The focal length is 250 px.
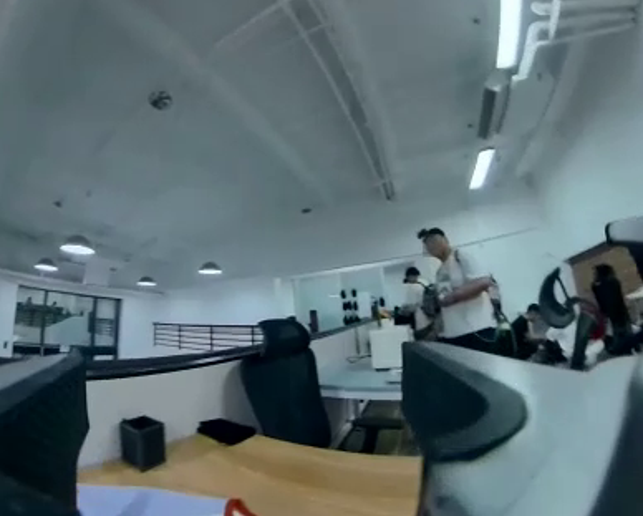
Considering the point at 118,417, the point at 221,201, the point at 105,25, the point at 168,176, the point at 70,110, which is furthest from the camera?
the point at 221,201

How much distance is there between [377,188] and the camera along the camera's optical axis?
5.085m

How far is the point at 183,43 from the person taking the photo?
1.572 m

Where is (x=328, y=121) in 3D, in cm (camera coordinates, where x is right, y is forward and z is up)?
(16.8, 308.1, 176.8)

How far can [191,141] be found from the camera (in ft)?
9.231

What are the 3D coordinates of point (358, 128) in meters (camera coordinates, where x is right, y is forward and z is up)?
(0.554, 3.138, 1.673)

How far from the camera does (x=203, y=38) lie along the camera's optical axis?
1605 millimetres

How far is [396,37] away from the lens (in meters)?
1.944

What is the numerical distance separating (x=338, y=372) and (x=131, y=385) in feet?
4.825

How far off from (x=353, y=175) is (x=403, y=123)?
4.666 feet

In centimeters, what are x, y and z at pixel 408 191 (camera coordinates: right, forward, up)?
(187.2, 532.2, 135.6)

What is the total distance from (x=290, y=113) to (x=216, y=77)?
1.043 meters

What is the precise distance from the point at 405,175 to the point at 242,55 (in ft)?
11.727

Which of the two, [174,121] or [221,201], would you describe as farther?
[221,201]

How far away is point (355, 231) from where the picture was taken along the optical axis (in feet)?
18.215

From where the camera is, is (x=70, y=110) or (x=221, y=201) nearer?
(x=70, y=110)

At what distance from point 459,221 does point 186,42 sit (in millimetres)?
5324

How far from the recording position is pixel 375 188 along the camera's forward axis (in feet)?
16.646

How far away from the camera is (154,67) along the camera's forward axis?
166.5 cm

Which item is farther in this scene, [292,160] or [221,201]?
[221,201]

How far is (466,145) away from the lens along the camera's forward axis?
3812mm

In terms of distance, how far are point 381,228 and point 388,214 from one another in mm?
315

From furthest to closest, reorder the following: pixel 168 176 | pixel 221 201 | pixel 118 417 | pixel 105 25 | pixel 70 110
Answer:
1. pixel 221 201
2. pixel 168 176
3. pixel 70 110
4. pixel 105 25
5. pixel 118 417
